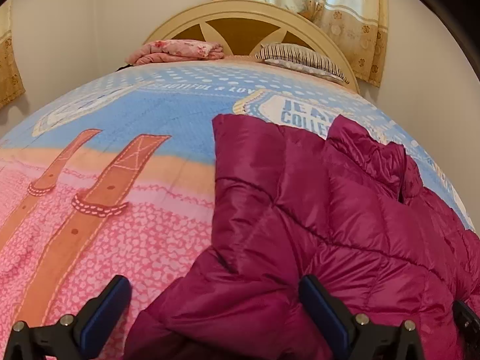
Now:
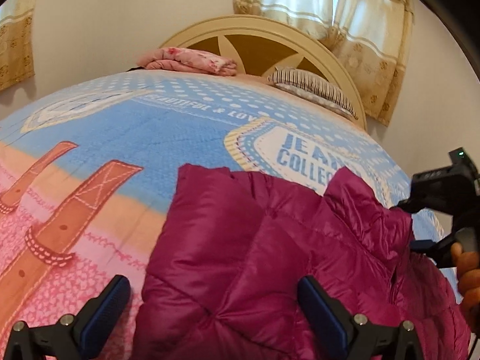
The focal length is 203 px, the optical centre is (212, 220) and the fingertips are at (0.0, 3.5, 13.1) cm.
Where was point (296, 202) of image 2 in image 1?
[306, 141]
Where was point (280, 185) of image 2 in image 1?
[290, 130]
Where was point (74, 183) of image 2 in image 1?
[110, 156]
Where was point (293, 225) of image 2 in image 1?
[307, 155]
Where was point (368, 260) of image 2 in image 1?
[373, 183]
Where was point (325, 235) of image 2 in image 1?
[334, 164]
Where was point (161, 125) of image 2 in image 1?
[174, 105]
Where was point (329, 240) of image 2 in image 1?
[338, 167]
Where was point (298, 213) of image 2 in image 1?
[308, 149]
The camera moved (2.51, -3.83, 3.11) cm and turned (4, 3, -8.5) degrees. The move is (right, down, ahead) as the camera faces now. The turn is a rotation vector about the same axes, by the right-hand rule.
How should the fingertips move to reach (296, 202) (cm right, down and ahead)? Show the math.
In image 1: (306, 141)
Lens distortion: too large to triangulate
Depth by eye ≈ 15.6 cm
Right of the camera ≈ 6.9 cm
Down from the camera ≈ -1.5 cm
Offset = (right, down, depth) − fingertips = (6.9, -1.5, 15.6) − (0.0, 3.5, 13.1) = (6.9, -5.0, 2.5) cm
Between the fingers? no
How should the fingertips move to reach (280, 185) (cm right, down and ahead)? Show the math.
In image 1: (290, 130)
Lens distortion: too large to triangulate
Depth by eye ≈ 16.5 cm
Right of the camera ≈ 5.8 cm
Down from the camera ≈ -3.0 cm
Offset = (right, down, depth) − fingertips = (5.8, -3.0, 16.5) − (0.0, 3.5, 13.1) = (5.8, -6.5, 3.4) cm
Between the fingers? no
